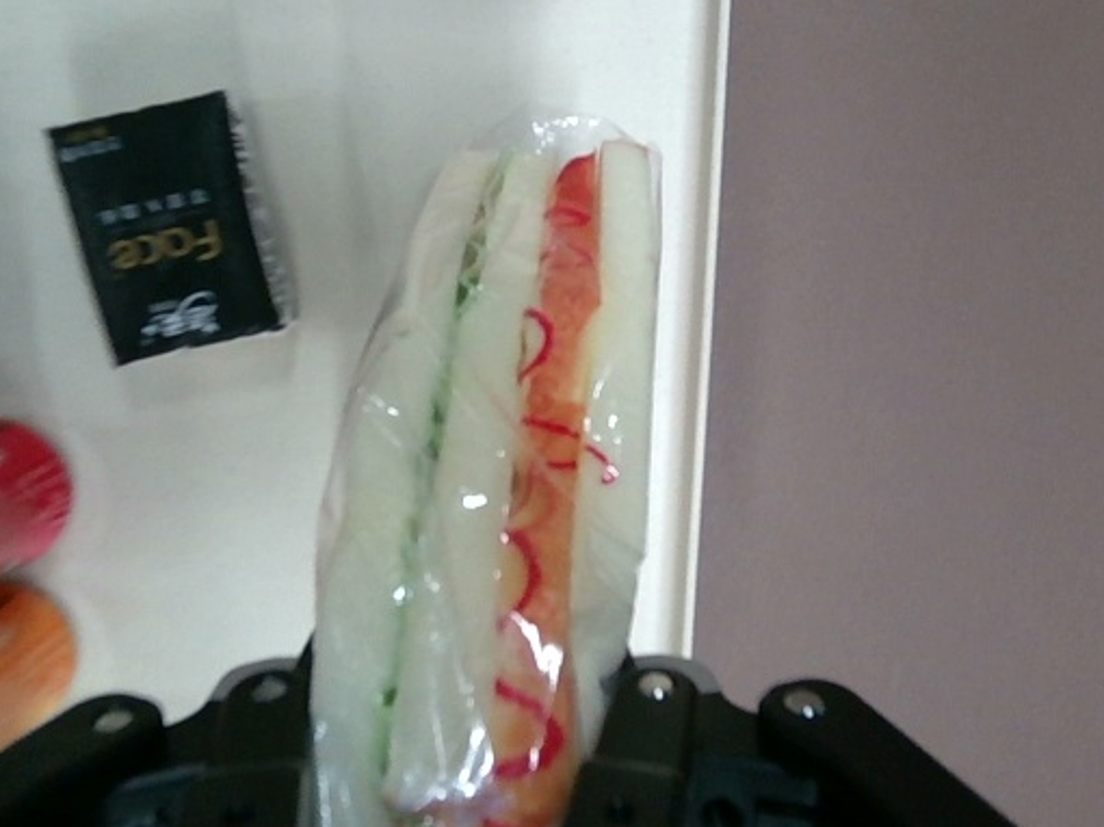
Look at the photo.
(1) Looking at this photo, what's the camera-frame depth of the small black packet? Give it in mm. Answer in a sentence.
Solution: The z-distance from the camera to the small black packet is 238 millimetres.
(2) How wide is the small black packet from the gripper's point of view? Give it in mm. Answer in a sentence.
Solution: To fit around the small black packet, the fingers should spread 51 millimetres.
